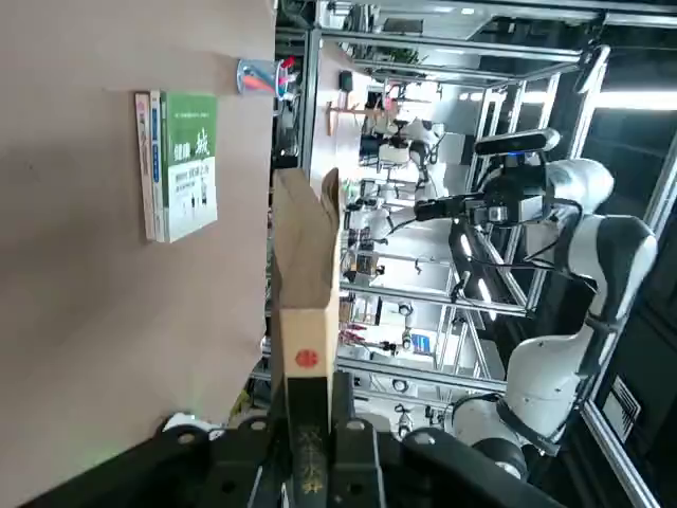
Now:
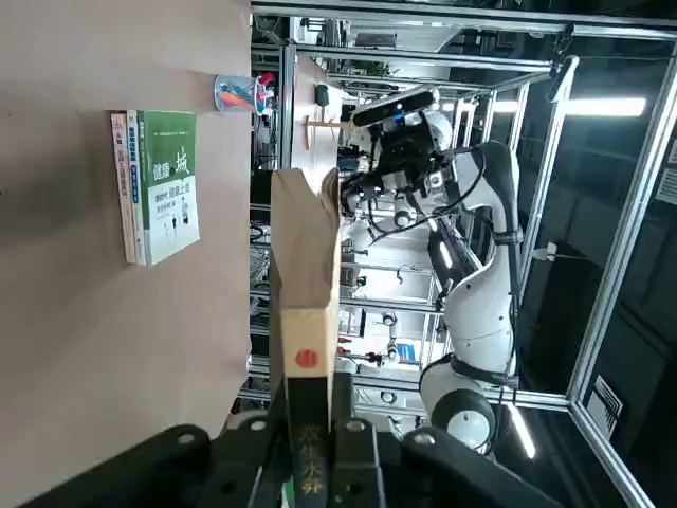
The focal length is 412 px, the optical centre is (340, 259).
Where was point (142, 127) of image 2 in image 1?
[164, 108]
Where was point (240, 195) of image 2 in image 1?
[260, 178]
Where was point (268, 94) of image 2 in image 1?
[289, 79]
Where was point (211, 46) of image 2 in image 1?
[234, 29]
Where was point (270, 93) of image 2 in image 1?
[291, 78]
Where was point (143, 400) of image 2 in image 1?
[158, 371]
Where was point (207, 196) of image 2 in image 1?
[227, 178]
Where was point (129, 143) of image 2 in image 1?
[152, 123]
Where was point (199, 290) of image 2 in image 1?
[216, 269]
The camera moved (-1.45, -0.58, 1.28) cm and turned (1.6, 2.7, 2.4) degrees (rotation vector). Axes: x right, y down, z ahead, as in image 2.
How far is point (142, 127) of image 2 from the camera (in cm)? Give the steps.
In image 1: (164, 108)
Lens distortion: small
With the camera's turn undone = (164, 108) rotated by (-1.6, -2.7, -2.4) degrees = (136, 126)
Parallax in x = 136 - 142 = -6 px, too small to triangulate
Depth ≈ 58.8 cm
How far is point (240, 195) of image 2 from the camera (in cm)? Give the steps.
In image 1: (260, 178)
Lens distortion: small
With the camera's turn undone = (260, 178) rotated by (-1.6, -2.7, -2.4) degrees = (237, 193)
Parallax in x = 237 - 240 = -3 px, too small to triangulate
Depth ≈ 120.6 cm
